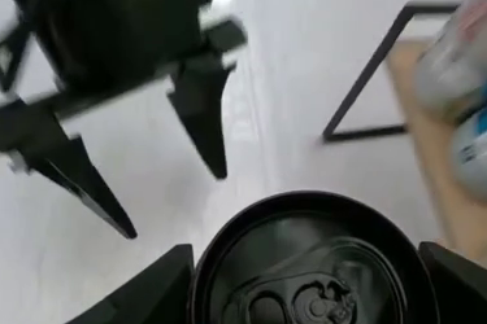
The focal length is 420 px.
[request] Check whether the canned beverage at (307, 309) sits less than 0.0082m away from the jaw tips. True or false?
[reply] false
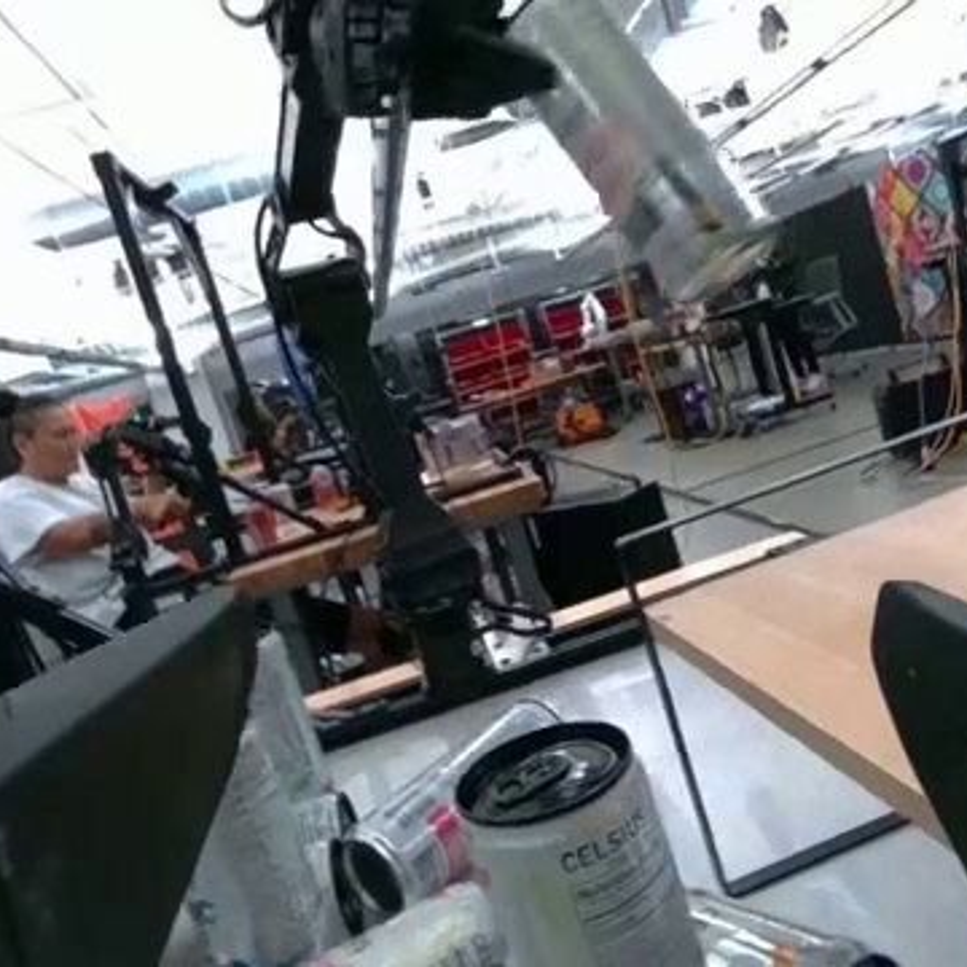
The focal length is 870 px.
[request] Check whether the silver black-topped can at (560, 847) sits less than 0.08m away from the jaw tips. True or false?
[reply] false
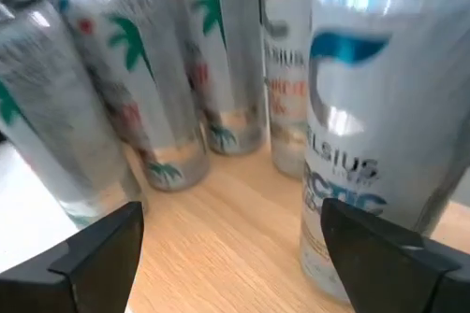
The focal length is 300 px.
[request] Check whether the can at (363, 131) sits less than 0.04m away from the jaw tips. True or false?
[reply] false
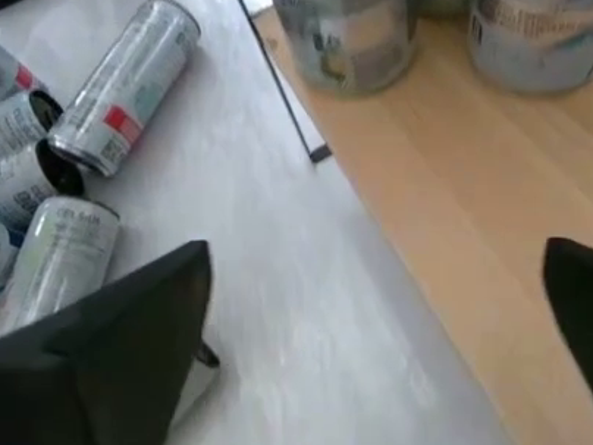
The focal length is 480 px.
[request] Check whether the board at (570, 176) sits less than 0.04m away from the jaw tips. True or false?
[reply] false
